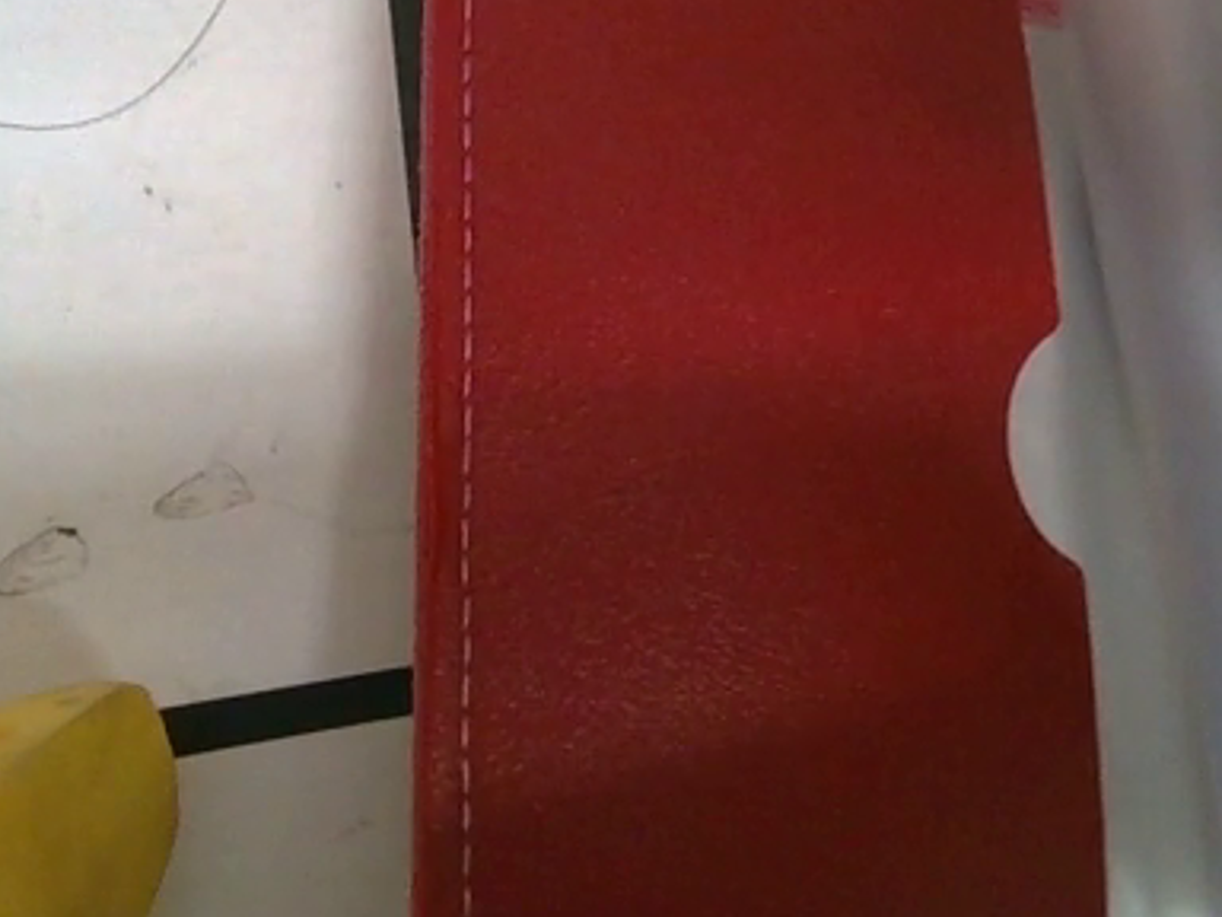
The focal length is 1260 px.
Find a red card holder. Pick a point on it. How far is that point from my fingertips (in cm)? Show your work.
Where the fingertips would meet: at (789, 752), depth ≈ 9.4 cm
Red card holder: at (746, 482), depth ≈ 10.5 cm
Ahead = object depth - fingertip depth = 10.5 - 9.4 = 1.1 cm
Right of the fingertips ≈ -0.3 cm
Down from the fingertips ≈ -1.8 cm
Distance = √(ahead² + right² + down²) = √(1.1² + (-0.3)² + (-1.8)²) = 2.1 cm
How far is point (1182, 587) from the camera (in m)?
0.119
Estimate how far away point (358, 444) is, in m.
0.108
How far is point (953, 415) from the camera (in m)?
0.113
